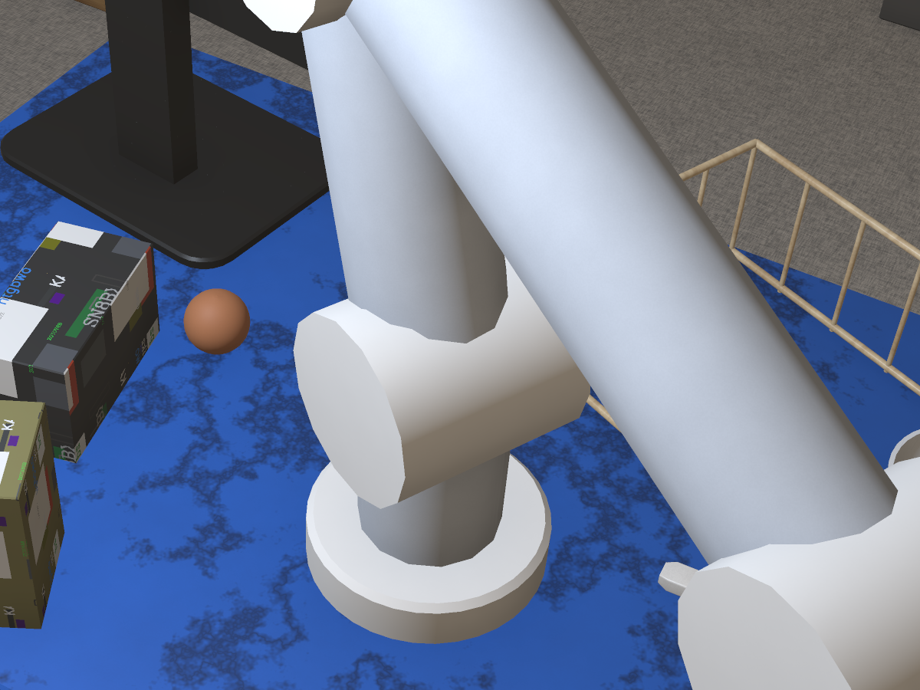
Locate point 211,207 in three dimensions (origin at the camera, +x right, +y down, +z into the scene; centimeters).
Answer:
(-17.7, -9.8, 117.5)

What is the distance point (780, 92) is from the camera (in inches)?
97.98

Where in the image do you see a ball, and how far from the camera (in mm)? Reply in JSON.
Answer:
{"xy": [216, 321], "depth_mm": 1050}

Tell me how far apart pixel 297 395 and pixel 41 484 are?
0.212 meters

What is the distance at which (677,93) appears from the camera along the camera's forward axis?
246.8 cm

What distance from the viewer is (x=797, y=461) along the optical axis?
0.652 meters

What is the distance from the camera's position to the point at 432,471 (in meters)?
0.826

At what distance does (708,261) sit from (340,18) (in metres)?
0.205

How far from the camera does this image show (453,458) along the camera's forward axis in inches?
32.64

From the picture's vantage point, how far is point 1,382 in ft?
3.181

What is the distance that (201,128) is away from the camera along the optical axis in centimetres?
124.4

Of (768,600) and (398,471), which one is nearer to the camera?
(768,600)

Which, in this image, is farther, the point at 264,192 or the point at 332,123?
the point at 264,192

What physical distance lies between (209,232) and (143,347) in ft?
0.398

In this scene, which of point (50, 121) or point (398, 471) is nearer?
point (398, 471)

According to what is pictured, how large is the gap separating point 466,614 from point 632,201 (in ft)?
1.029

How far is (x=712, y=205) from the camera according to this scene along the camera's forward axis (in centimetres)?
227.3

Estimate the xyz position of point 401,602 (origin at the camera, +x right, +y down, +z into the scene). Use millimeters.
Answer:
(-32, 140, 898)
